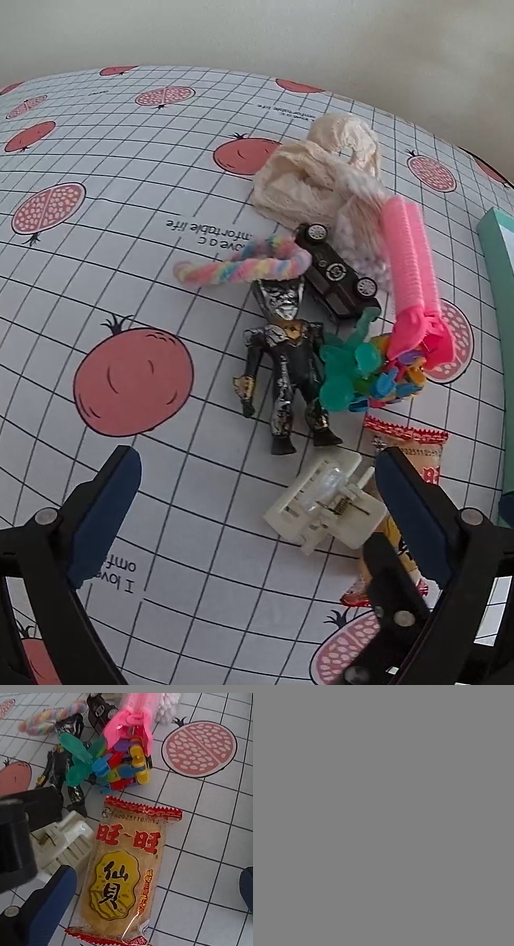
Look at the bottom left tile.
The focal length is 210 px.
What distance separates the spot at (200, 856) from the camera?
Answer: I'd estimate 0.140 m.
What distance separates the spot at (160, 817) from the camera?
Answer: I'd estimate 0.139 m.
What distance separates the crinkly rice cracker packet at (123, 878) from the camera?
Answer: I'd estimate 0.120 m.
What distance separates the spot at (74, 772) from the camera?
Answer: I'd estimate 0.150 m.
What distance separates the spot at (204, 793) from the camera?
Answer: I'd estimate 0.155 m.
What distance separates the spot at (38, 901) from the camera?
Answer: I'd estimate 0.081 m.
